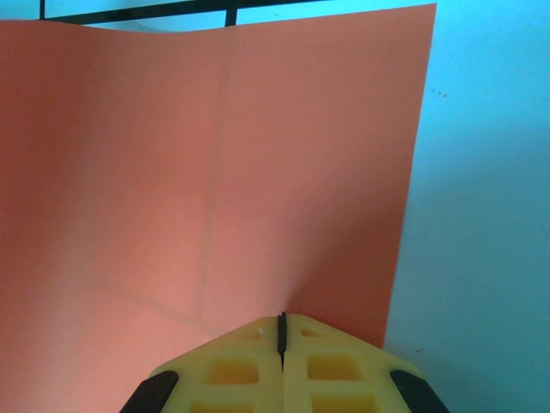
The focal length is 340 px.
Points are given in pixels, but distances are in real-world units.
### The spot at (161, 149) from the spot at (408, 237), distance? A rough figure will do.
8 centimetres

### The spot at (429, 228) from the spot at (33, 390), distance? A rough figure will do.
20 centimetres

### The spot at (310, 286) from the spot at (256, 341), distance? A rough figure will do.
2 centimetres

